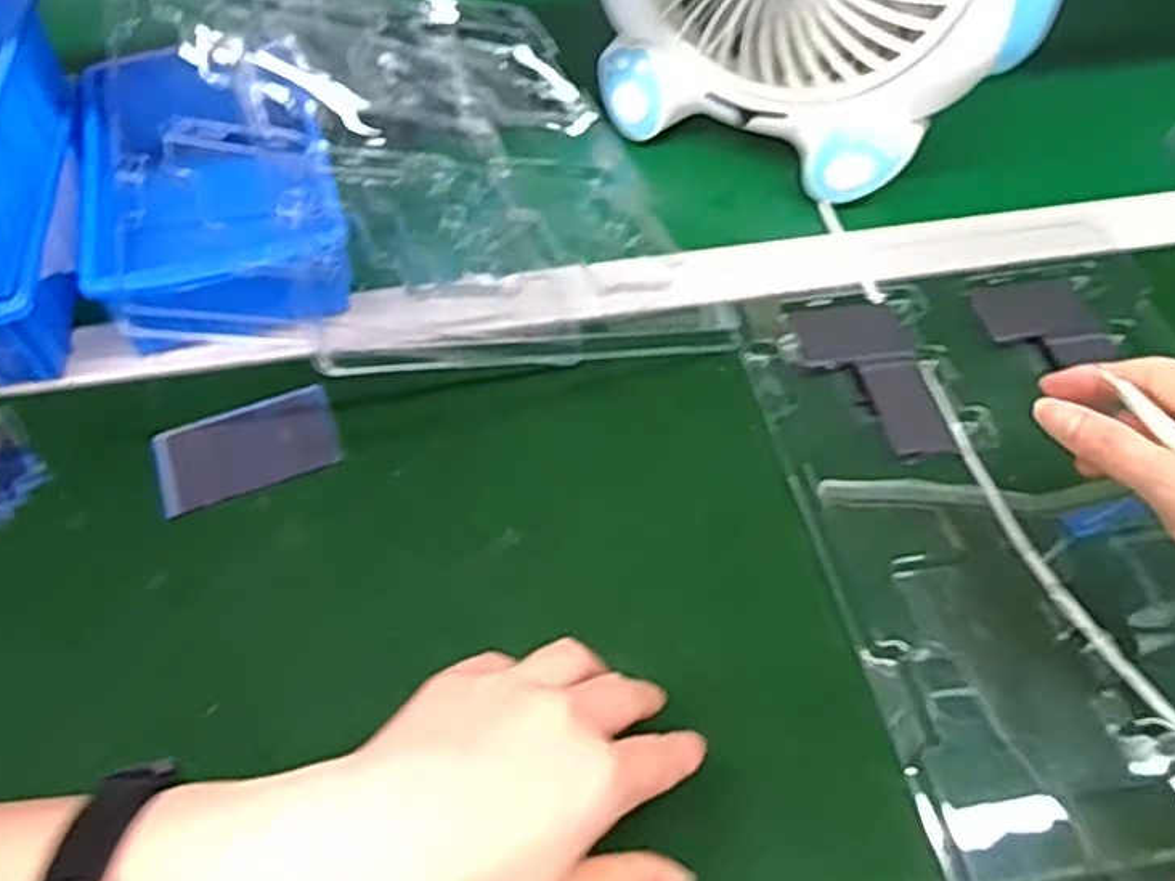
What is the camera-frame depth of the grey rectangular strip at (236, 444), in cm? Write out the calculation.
Edge pixels: (157, 479), (336, 422)
True size across the line of sight ~ 9.7 cm
Apparent size = sqrt((336 - 157)**2 + (479 - 422)**2) = 188 px
Focal length ~ 900 px
Distance = focal length * true size / apparent size = 900 * 9.7 / 188 = 46.4 cm
